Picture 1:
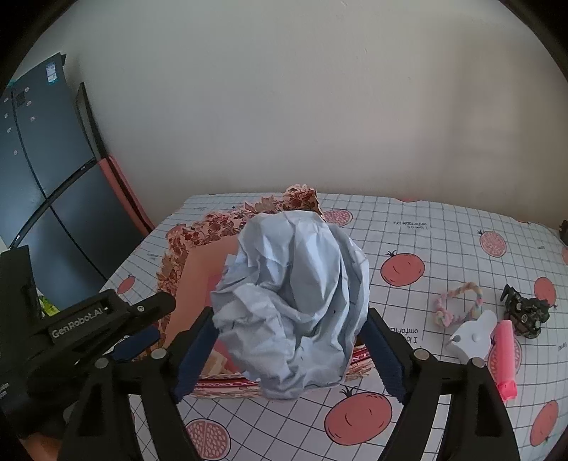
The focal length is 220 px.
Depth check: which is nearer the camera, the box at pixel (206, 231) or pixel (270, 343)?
Pixel (270, 343).
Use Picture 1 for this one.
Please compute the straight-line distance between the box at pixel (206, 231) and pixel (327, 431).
About 328 mm.
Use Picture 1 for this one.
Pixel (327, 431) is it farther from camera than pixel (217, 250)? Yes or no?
No.
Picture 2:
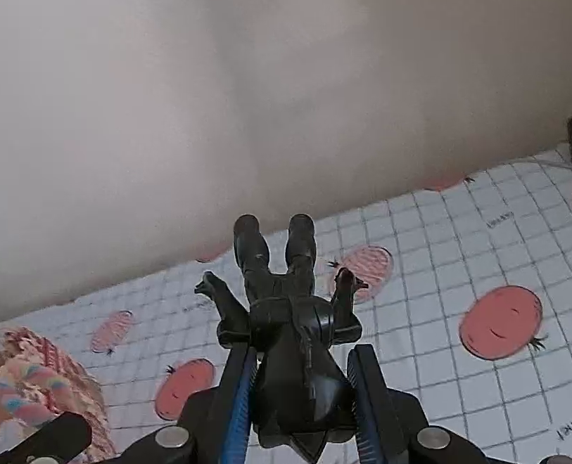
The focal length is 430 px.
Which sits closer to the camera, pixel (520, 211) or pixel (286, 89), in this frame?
Pixel (520, 211).
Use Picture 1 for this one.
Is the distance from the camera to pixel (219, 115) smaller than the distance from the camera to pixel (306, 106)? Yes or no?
No.
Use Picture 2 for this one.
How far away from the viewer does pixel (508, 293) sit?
About 315 mm.
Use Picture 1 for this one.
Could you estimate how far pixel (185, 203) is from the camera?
About 745 mm.
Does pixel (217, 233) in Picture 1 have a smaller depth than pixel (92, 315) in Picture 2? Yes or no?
Yes.
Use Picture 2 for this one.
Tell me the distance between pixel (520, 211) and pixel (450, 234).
About 73 mm.
